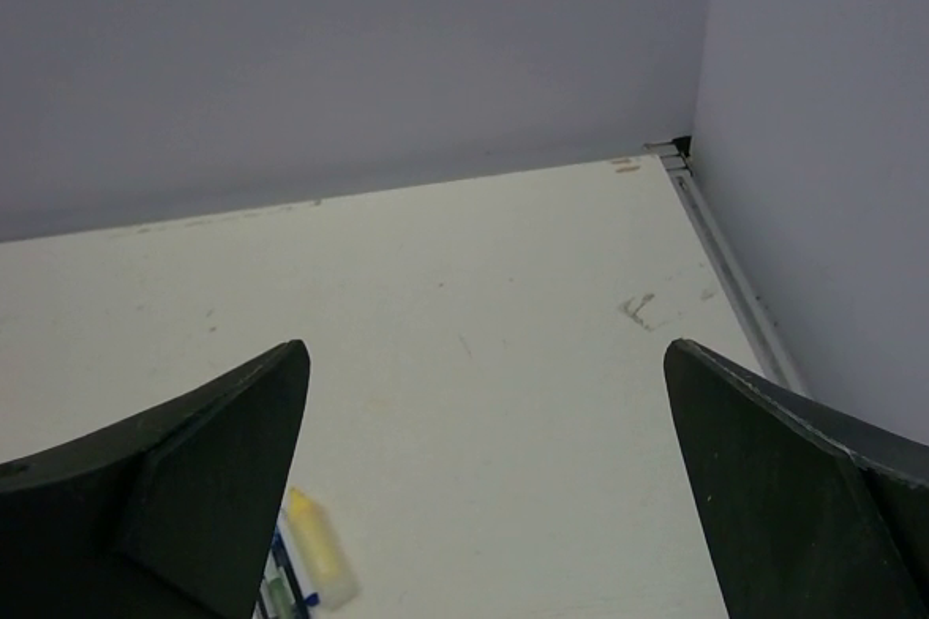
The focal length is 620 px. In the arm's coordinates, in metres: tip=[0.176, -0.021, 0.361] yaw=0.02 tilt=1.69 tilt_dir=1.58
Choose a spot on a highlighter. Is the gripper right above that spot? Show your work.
Highlighter: pixel (319, 548)
Spot straight below the gripper: below the picture
Offset right in the picture ≈ -0.169 m
Offset up in the picture ≈ 0.086 m
Picture right, in the arm's axes = (cos(yaw), sin(yaw)) = (cos(0.02), sin(0.02)) = (1.000, 0.020)
Picture up, in the arm's axes = (-sin(yaw), cos(yaw)) = (-0.020, 1.000)
Move = offset right × picture right + offset up × picture up = -0.169 × (1.000, 0.020) + 0.086 × (-0.020, 1.000) = (-0.171, 0.083) m
Target = tip + move = (0.176, -0.021) + (-0.171, 0.083) = (0.005, 0.062) m
Distance to move = √((-0.171)² + 0.083²) = 0.190 m
Lined up (within 0.02 m)? 0.190 ≥ 0.02, so no
